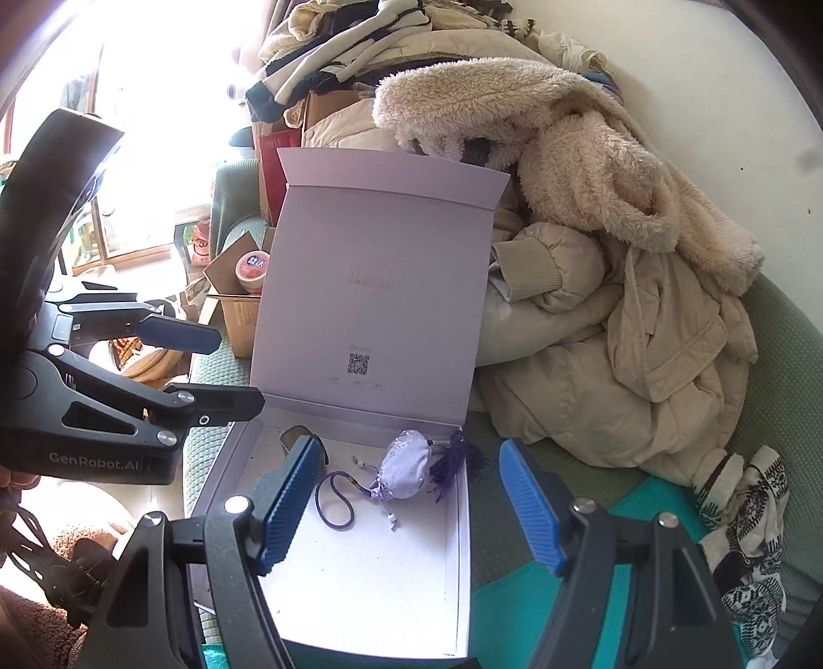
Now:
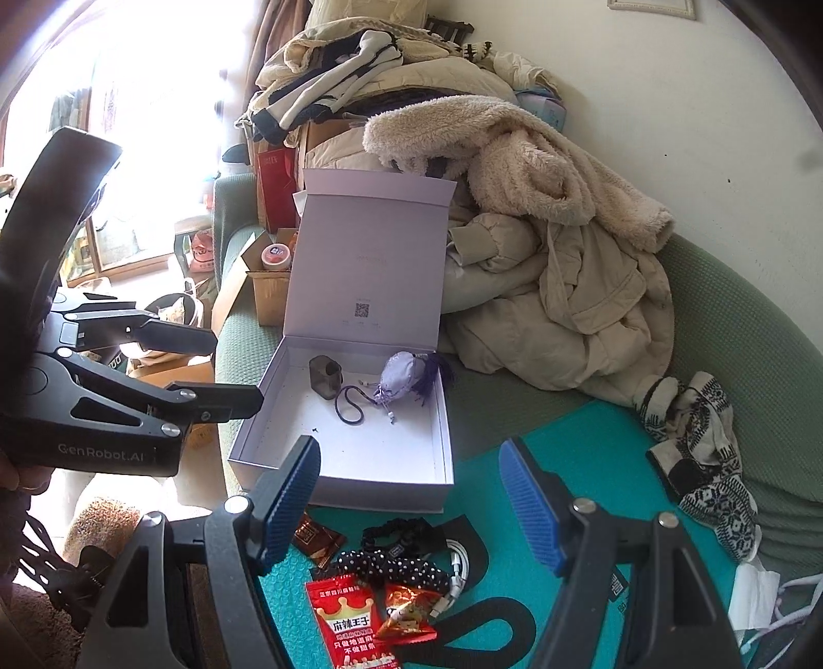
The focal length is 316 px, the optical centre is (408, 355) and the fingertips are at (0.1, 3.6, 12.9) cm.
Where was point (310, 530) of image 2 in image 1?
out of view
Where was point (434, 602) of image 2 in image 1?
out of view
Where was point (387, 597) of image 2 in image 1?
out of view
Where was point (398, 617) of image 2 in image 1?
out of view
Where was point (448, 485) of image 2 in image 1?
[459, 655]
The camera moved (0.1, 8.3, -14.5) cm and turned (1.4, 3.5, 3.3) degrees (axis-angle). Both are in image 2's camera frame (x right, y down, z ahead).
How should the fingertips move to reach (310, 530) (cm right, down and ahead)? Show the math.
Same point in image 1: out of view, so can't triangulate
Depth ≈ 26.1 cm
Right of the camera ≈ -9.4 cm
Down from the camera ≈ 16.9 cm
Offset = (right, down, depth) − fingertips = (-9.4, 16.9, 26.1) − (0.1, 3.6, 12.9) = (-9.5, 13.3, 13.2) cm
Between the fingers? no
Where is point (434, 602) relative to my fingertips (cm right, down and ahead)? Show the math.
Same point in image 1: out of view, so can't triangulate
Depth ≈ 21.9 cm
Right of the camera ≈ 2.3 cm
Down from the camera ≈ 22.1 cm
Offset = (right, down, depth) − fingertips = (2.3, 22.1, 21.9) − (0.1, 3.6, 12.9) = (2.2, 18.5, 9.0) cm
Between the fingers? no
